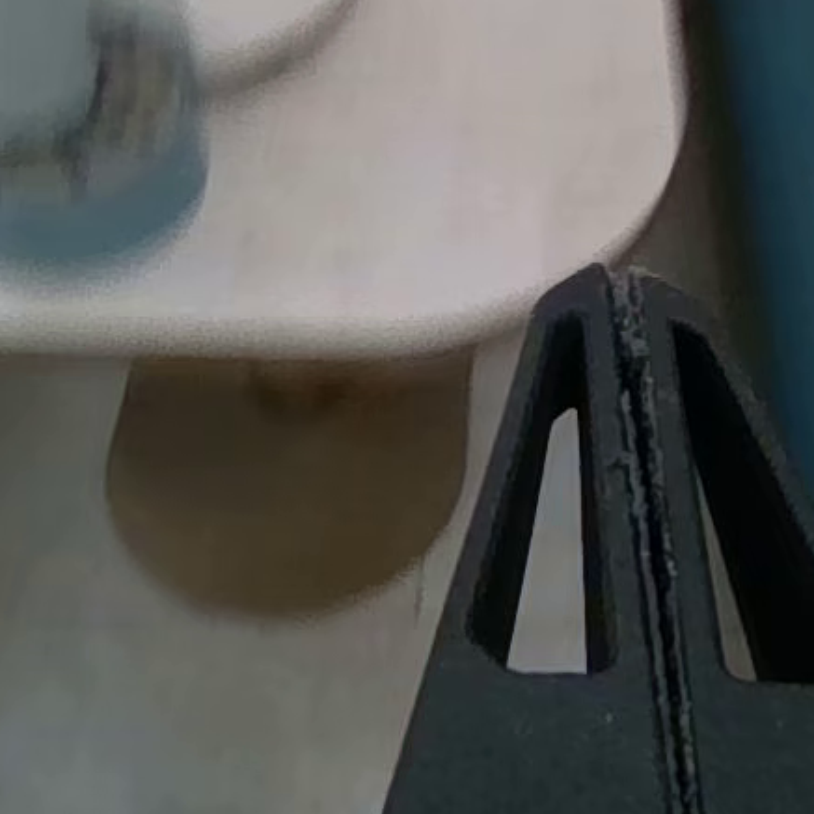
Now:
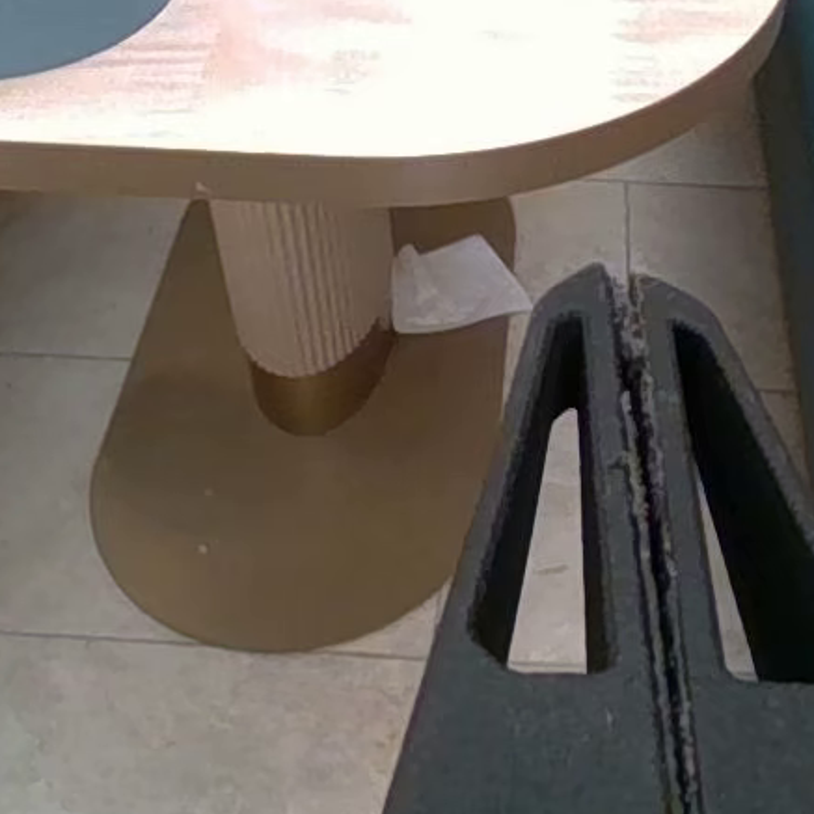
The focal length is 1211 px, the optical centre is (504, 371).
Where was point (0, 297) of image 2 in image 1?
hidden
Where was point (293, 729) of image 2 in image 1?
[299, 689]
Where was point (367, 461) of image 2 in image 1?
[353, 446]
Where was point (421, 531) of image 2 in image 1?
[404, 509]
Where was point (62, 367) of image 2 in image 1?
[72, 367]
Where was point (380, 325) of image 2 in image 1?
hidden
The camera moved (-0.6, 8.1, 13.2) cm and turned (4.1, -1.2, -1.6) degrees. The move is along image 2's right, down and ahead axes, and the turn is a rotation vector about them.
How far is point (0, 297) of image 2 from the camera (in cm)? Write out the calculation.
Same point in image 1: hidden, so can't triangulate
Depth by eye ~ 128.5 cm
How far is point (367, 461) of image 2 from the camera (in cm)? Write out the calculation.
Same point in image 1: (353, 446)
Lens distortion: small
With the camera's turn undone = (353, 446) rotated by (-4.1, 1.2, 1.6) degrees = (374, 529)
Parallax in y = 529 - 461 = 68 px
Pixels from centre = 529 - 371 = 158 px
Depth = (focal length * move down - pixels from centre * move ahead) / parallax = (1211 * 8.1 - 158 * 13.2) / 68 = (9809.1 - 2085.6) / 68 = 7723.5 / 68 = 113.6 cm
